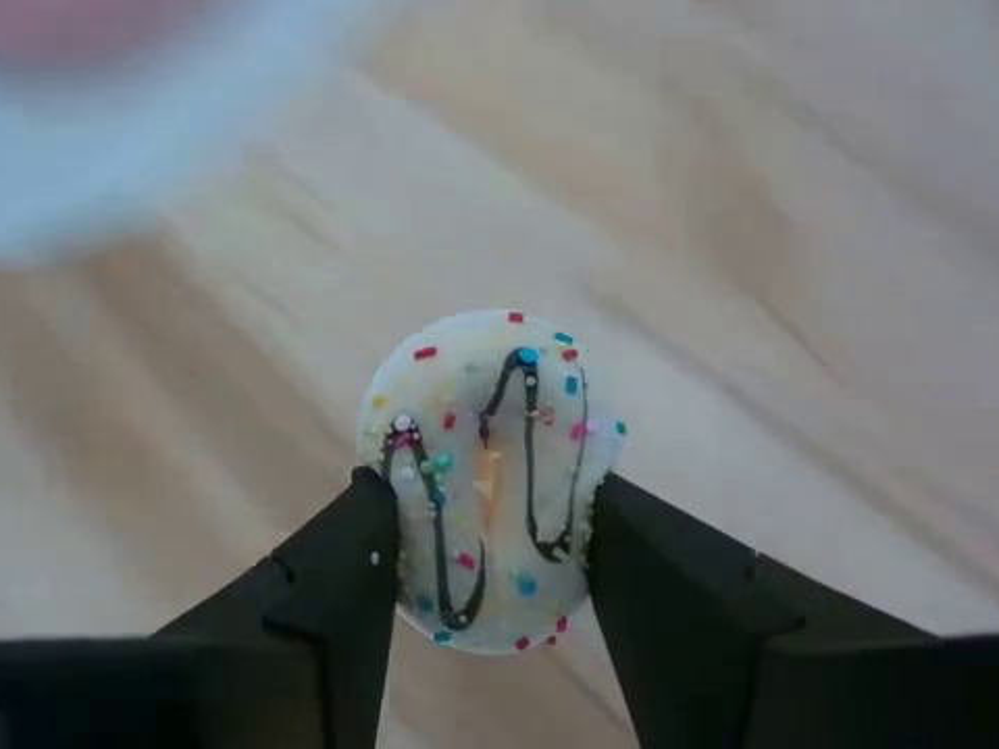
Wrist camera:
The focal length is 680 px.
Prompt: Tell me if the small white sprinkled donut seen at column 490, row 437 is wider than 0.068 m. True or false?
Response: False.

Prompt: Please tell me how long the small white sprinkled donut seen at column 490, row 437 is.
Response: 5.0 cm.

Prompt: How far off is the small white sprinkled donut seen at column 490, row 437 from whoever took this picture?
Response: 9.8 cm.

